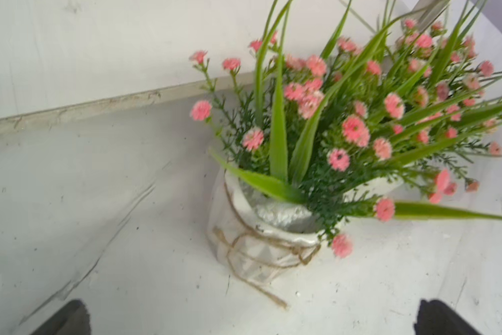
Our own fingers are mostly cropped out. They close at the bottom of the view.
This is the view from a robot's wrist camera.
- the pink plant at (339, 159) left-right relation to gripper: right
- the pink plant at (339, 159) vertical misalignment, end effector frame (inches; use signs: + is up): 0.3
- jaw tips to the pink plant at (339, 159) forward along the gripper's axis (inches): 2.7
